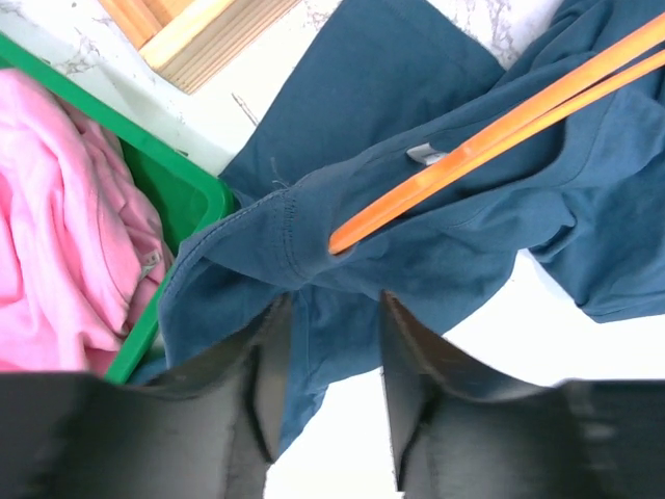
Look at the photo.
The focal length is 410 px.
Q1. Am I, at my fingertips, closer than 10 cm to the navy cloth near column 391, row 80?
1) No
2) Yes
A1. 1) No

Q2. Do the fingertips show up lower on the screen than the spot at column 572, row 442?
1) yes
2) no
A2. 2) no

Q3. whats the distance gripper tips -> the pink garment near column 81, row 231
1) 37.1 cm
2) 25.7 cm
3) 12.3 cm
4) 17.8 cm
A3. 4) 17.8 cm

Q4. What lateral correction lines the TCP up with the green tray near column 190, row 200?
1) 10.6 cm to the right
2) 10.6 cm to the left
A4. 2) 10.6 cm to the left

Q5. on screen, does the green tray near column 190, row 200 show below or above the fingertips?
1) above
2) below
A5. 1) above

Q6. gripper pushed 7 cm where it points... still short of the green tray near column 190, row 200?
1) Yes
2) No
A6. 1) Yes

